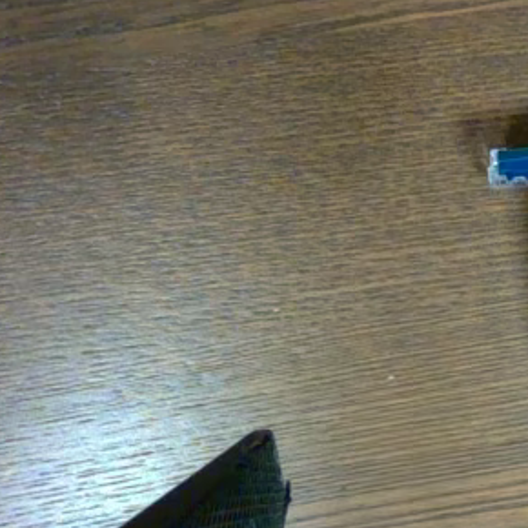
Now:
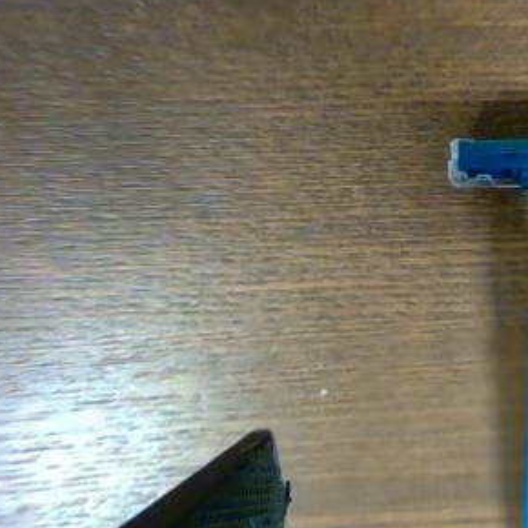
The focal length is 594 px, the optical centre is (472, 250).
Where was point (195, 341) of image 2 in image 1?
[277, 344]
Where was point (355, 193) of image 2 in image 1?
[411, 203]
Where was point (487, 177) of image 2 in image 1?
[522, 179]
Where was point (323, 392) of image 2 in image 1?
[390, 378]
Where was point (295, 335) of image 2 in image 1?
[365, 330]
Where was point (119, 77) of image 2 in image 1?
[207, 124]
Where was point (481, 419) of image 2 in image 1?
out of view
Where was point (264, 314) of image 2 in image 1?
[338, 314]
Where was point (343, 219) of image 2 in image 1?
[401, 225]
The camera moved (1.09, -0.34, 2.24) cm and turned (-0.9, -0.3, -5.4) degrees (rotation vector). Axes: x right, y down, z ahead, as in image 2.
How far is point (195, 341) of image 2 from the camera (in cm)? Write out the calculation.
Same point in image 1: (277, 344)
Lens distortion: small
Corrected for the turn = (277, 344) rotated by (0.9, 0.3, 5.4) degrees = (273, 316)
Parallax in x = 273 − 195 = 78 px
Pixels from centre = 273 − 472 = -199 px
Depth = (focal length × move right − pixels from centre × move ahead) / parallax = (594 × 1.09 − (-199) × 2.24) / 78 = (647.46 − (-445.76)) / 78 = 1093.22 / 78 = 14.0 cm
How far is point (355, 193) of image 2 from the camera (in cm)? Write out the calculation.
Same point in image 1: (411, 203)
Lens distortion: small
Corrected for the turn = (411, 203) rotated by (0.9, 0.3, 5.4) degrees = (419, 188)
Parallax in x = 419 − 355 = 64 px
Pixels from centre = 419 − 472 = -53 px
Depth = (focal length × move right − pixels from centre × move ahead) / parallax = (594 × 1.09 − (-53) × 2.24) / 64 = (647.46 − (-118.72)) / 64 = 766.18 / 64 = 12.0 cm
